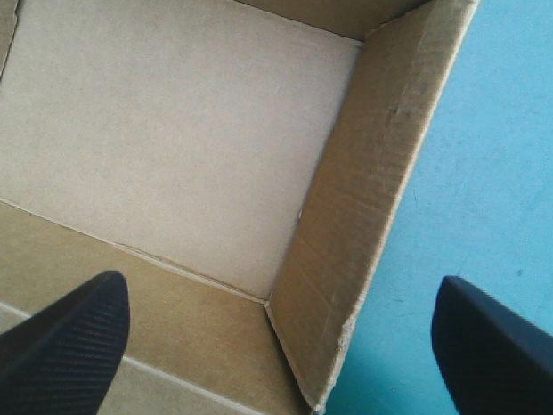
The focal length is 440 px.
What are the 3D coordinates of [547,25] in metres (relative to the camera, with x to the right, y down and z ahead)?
(0.161, -0.109, 0.260)

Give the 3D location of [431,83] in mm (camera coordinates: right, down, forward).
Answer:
(60, -48, 170)

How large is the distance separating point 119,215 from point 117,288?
0.19m

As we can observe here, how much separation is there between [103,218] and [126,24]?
0.13m

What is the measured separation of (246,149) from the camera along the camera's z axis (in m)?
0.28

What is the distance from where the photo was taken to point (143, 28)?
0.28 metres

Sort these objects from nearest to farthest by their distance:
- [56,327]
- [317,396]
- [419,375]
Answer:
1. [56,327]
2. [317,396]
3. [419,375]

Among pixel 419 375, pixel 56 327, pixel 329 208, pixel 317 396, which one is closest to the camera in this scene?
pixel 56 327

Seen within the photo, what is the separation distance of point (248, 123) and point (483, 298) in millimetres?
200

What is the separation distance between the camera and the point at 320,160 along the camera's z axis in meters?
0.28

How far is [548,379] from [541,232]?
0.737 ft

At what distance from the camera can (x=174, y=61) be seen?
27.9cm

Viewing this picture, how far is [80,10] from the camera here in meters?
0.28

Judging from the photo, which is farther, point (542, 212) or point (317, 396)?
point (542, 212)

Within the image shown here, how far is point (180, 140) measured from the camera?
28.2cm

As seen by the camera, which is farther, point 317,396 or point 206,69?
point 206,69

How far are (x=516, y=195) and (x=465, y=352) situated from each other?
0.20m

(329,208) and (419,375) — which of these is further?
(419,375)

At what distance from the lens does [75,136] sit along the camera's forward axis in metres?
0.29

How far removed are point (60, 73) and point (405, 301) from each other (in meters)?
0.27

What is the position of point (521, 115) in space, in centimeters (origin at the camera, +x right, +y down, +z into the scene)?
(14.7, -5.6, 26.5)

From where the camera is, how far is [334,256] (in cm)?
20.6

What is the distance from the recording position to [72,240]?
0.27m
